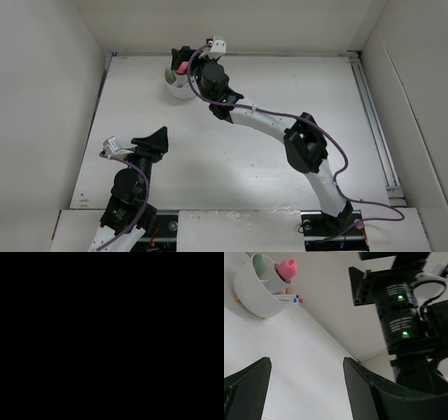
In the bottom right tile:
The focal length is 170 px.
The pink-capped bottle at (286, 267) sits 40 cm from the camera.
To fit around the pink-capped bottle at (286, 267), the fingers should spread 5 cm.
